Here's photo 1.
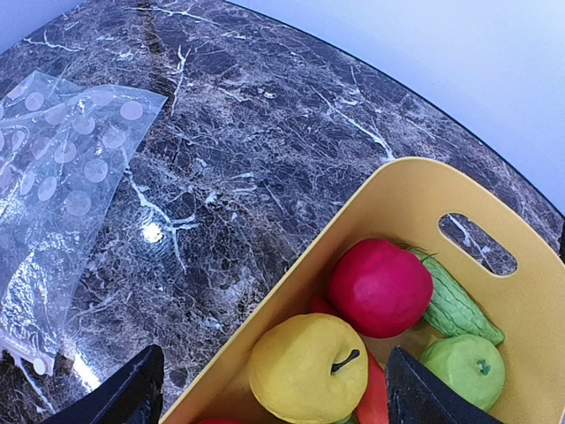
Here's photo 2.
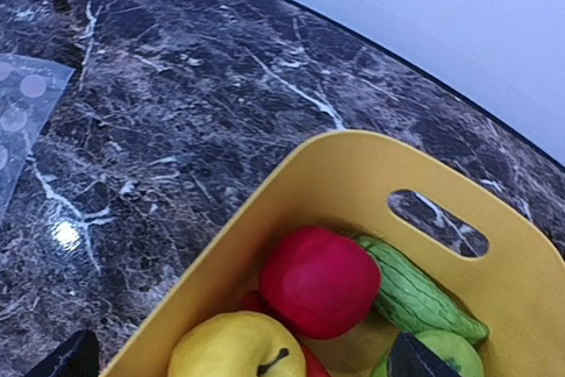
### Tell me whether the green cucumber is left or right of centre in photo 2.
right

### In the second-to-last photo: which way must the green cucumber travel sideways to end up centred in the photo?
left

